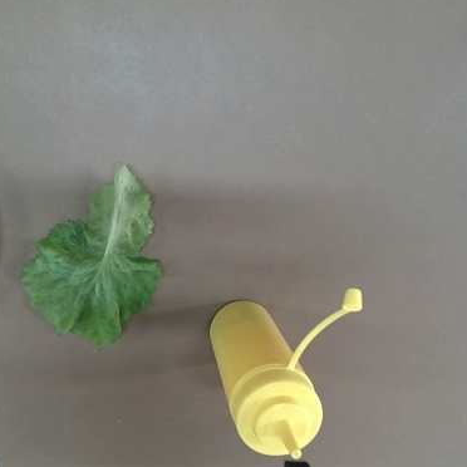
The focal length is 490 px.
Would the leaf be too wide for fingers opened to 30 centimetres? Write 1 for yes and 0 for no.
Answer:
0
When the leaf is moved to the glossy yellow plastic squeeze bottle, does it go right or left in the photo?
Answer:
Right
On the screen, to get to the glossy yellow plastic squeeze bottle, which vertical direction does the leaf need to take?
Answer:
Down
